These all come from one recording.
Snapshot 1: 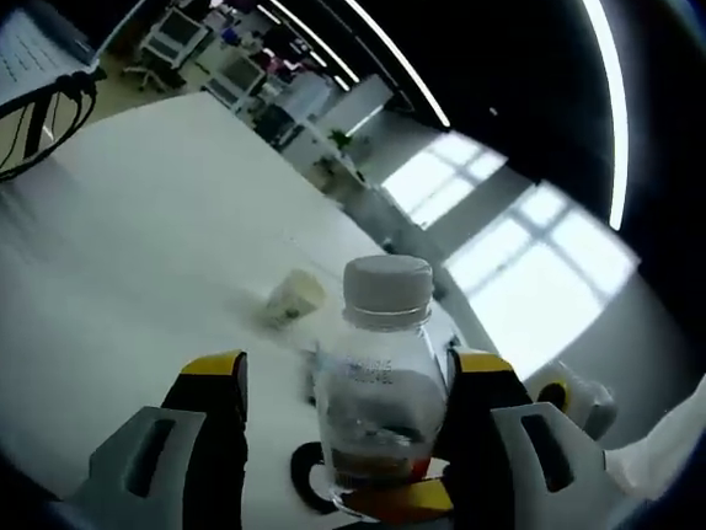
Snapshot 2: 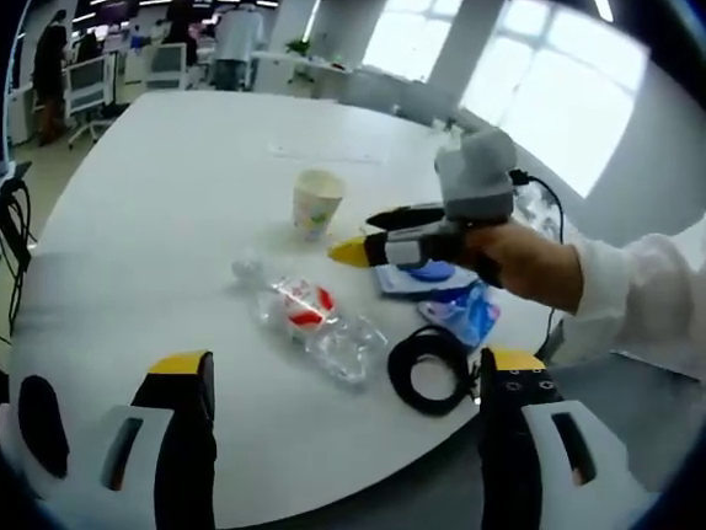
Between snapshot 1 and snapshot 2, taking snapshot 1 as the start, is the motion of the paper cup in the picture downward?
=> no
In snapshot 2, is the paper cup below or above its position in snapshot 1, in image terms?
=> above
